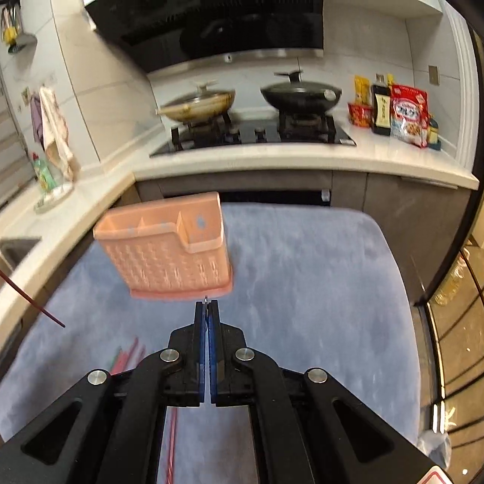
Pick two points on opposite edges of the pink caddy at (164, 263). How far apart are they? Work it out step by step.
Physical size ≈ 16.6 cm
Edge pixels: (153, 200), (171, 299)
Size in pixels = √((171 - 153)² + (299 - 200)²) = 101 px
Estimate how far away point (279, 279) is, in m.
0.370
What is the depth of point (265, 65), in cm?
83.6
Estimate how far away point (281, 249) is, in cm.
42.1
